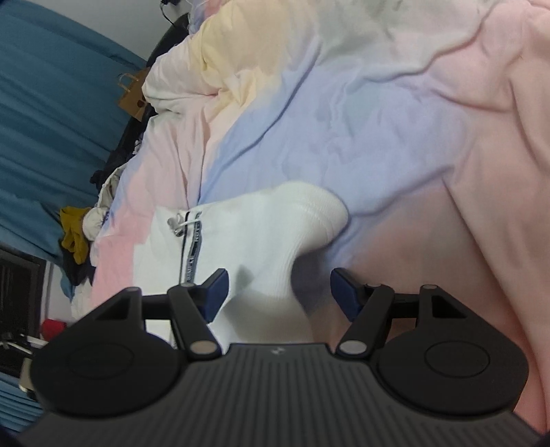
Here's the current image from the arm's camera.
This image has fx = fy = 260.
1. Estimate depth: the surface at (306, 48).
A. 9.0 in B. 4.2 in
A.
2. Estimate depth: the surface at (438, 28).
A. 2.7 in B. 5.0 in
B.
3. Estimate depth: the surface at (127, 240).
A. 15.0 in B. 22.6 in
A.
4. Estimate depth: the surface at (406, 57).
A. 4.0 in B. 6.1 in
B.
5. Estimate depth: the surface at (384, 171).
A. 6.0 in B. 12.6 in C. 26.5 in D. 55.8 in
A.
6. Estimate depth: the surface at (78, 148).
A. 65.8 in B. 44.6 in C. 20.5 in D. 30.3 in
B.
